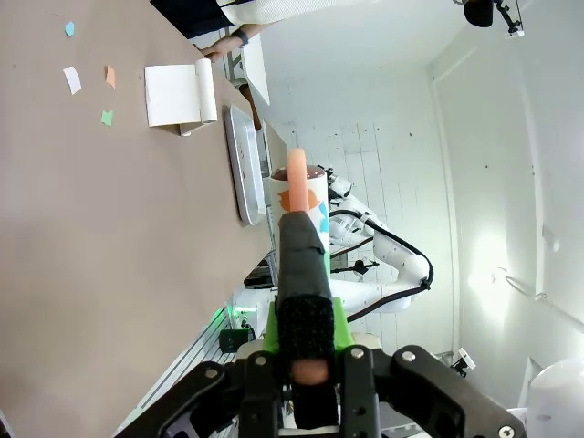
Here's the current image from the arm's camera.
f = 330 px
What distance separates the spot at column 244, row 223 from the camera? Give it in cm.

95.3 centimetres

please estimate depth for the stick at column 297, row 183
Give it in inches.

7.3 inches

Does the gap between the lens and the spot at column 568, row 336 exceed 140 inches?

no

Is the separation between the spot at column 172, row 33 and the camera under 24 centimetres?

no

